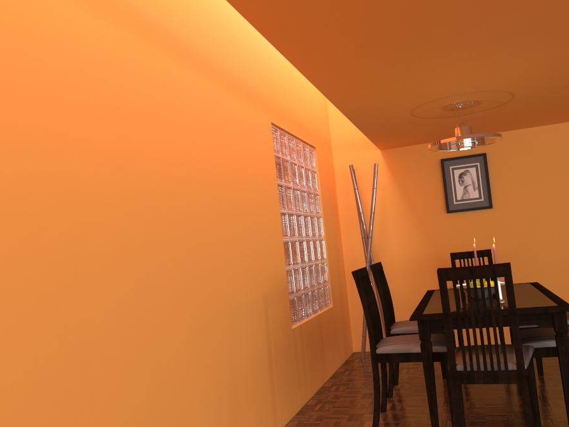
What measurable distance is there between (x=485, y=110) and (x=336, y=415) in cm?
214

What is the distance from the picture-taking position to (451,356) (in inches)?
90.2

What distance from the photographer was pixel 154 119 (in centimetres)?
209

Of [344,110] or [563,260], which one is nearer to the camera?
[344,110]

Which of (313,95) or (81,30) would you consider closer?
(81,30)

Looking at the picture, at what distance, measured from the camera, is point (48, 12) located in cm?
159

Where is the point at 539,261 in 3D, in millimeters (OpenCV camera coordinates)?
(2029, 380, 4473)

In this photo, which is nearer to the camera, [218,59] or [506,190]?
[218,59]

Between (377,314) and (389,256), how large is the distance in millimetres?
1792

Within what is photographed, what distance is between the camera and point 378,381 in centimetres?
282

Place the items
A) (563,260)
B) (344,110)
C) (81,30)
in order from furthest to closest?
(563,260) → (344,110) → (81,30)

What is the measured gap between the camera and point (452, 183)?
4.68m

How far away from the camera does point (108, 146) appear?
5.87ft

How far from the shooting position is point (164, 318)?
1984mm

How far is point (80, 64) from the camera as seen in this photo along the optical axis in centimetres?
170

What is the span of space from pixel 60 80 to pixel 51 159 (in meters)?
0.24

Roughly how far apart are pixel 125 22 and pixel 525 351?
2044 millimetres

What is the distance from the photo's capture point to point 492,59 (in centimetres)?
261

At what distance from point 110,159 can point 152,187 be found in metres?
0.25

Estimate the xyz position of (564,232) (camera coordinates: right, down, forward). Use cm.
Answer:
(220, 15, 443)

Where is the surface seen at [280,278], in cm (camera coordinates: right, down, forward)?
(-2, 37, 325)

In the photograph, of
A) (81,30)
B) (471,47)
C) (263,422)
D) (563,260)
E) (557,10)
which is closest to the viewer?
(81,30)

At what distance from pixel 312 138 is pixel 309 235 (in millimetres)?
831
